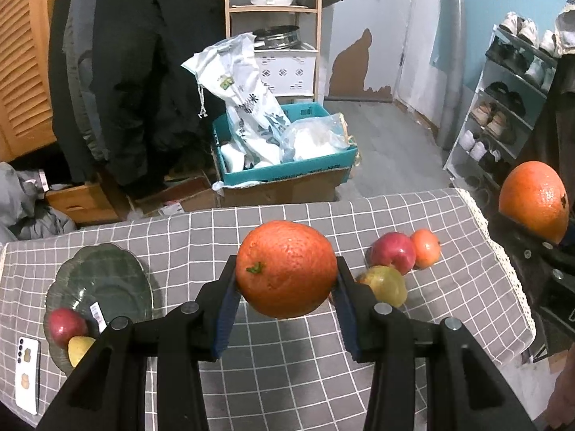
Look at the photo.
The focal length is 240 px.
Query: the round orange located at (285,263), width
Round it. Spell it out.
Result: Four centimetres.
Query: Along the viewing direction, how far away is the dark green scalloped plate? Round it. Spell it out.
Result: Thirty-two centimetres.
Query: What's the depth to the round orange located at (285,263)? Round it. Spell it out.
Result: Nine centimetres.
